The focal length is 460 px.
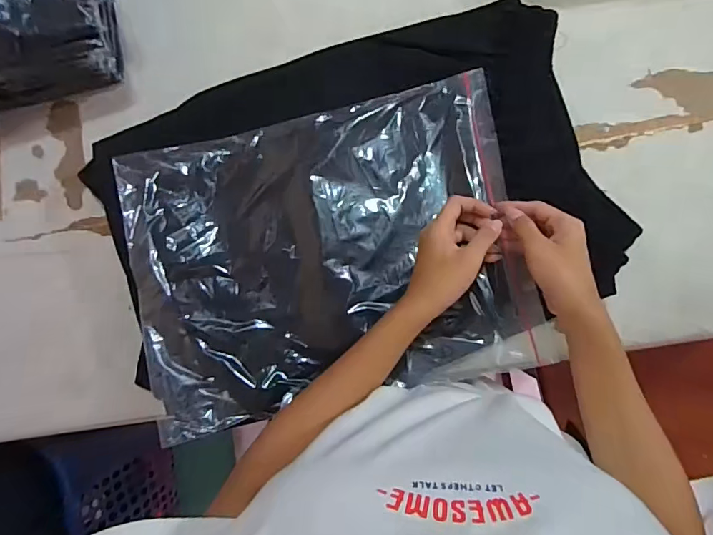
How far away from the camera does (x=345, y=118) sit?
1.530ft

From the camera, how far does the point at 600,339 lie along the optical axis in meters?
0.362

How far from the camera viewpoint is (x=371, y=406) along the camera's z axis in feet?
1.139

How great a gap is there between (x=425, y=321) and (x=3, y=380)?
50.0cm

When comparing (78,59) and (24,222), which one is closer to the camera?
(78,59)

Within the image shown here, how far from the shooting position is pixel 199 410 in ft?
1.511

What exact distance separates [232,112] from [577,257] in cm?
39.1

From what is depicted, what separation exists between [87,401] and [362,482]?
431 mm

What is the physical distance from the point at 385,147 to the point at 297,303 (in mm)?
180

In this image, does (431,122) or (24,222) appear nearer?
(431,122)

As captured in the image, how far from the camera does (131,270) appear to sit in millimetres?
473

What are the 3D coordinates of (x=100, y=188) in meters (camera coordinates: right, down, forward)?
(-0.268, -0.083, 0.488)

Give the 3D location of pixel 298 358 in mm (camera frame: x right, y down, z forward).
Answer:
(-58, 92, 463)

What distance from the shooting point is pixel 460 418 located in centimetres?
30.8

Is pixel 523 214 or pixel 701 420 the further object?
pixel 701 420

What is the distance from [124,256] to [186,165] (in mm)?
112

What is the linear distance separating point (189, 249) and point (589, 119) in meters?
0.437

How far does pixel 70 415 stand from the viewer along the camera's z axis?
0.530 metres

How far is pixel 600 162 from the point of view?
1.533 feet

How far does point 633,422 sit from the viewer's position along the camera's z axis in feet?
1.157

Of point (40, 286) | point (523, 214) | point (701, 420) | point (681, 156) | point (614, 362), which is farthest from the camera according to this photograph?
point (701, 420)

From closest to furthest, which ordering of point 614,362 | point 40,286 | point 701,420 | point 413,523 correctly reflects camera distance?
point 413,523 → point 614,362 → point 40,286 → point 701,420

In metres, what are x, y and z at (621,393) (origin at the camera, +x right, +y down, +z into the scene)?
(0.210, 0.100, 0.357)
